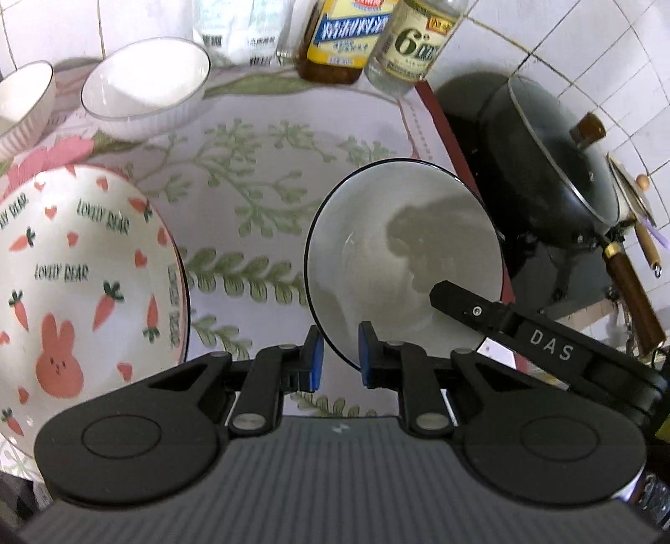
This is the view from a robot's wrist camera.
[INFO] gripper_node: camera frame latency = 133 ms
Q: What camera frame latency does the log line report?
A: The log line reports a camera frame latency of 133 ms.
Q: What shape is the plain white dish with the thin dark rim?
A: Round
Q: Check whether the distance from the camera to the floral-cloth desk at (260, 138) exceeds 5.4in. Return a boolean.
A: true
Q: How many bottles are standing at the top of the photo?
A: Two
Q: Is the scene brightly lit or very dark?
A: Brightly lit
